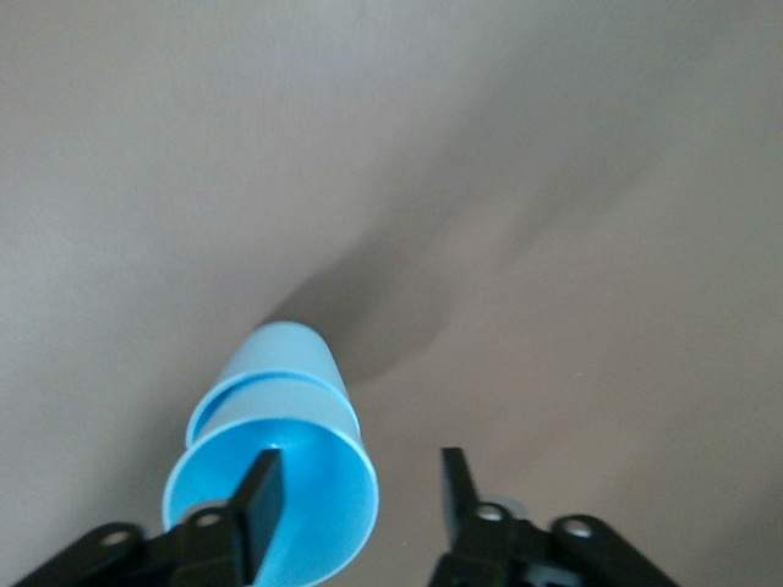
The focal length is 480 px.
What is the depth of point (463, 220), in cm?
28.5
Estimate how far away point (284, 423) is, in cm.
25.5
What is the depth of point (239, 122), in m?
0.248
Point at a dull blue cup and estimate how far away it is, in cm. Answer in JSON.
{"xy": [278, 396], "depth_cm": 17.9}
